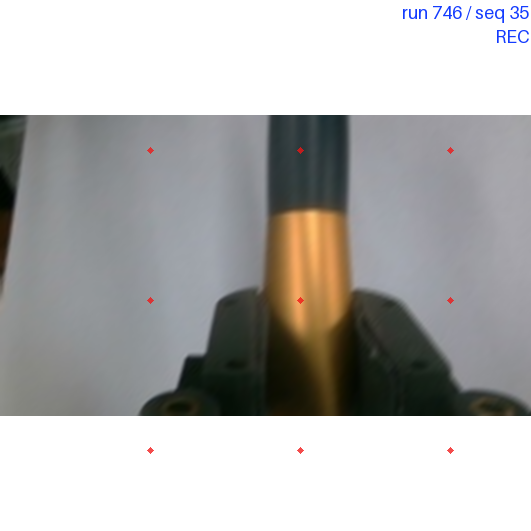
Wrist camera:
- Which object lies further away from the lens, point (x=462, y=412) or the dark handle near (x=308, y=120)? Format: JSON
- {"estimate": "dark handle near (x=308, y=120)"}
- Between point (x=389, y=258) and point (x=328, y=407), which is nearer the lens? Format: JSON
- {"estimate": "point (x=328, y=407)"}
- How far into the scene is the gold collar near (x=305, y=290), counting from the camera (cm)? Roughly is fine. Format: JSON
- {"estimate_cm": 8}
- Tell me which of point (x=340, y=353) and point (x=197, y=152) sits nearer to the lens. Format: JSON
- {"estimate": "point (x=340, y=353)"}
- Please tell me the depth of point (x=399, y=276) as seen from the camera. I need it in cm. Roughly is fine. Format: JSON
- {"estimate_cm": 19}
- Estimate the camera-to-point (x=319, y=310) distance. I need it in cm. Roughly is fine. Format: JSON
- {"estimate_cm": 8}
